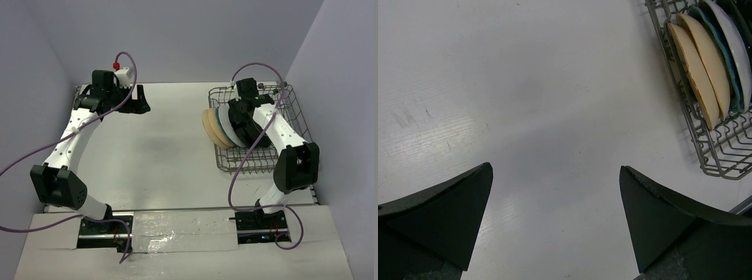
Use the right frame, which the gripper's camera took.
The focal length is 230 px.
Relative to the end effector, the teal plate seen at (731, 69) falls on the right.
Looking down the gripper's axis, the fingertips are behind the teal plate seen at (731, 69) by 205 millimetres.
